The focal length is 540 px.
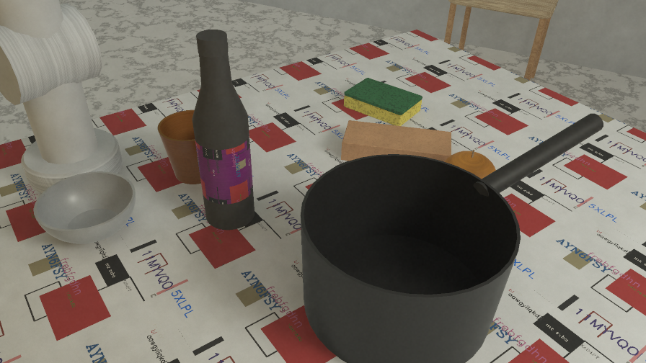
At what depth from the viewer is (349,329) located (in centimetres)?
47.3

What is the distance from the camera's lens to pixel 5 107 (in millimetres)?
2410

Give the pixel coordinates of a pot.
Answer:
(413, 251)

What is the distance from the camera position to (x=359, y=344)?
47.7cm

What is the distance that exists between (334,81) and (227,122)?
43.9 centimetres

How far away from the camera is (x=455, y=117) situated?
2.874ft

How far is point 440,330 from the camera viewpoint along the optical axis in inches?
17.68

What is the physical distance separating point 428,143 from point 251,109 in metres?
0.299

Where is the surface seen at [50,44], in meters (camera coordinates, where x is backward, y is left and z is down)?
(-0.601, 0.303, -0.153)

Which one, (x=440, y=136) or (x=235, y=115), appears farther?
(x=440, y=136)

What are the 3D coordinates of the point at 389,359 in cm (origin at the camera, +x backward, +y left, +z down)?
(-47.5, -5.9, 15.6)

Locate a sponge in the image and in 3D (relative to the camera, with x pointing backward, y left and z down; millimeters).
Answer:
(383,101), at (-856, -95, -126)

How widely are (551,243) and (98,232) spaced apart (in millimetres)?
518

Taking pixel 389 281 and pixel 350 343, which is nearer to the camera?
pixel 350 343

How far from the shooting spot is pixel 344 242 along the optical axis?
2.062 ft

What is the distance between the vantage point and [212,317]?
543 mm

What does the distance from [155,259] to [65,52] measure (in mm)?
256

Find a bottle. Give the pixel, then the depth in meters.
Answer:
(222,138), 0.571 meters

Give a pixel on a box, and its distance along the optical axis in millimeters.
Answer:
[394, 141], 758 millimeters

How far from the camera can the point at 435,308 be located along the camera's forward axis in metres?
0.430

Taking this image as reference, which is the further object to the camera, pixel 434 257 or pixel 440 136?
pixel 440 136
